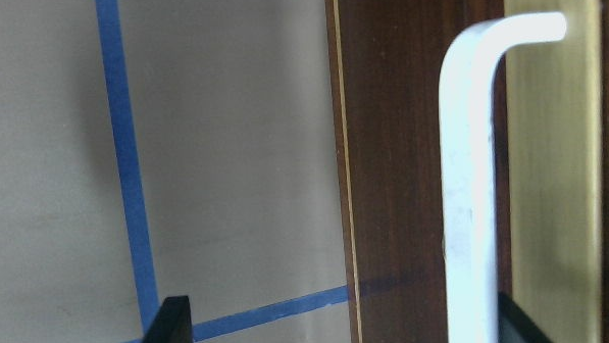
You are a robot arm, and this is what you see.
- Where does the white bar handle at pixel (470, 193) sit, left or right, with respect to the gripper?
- right
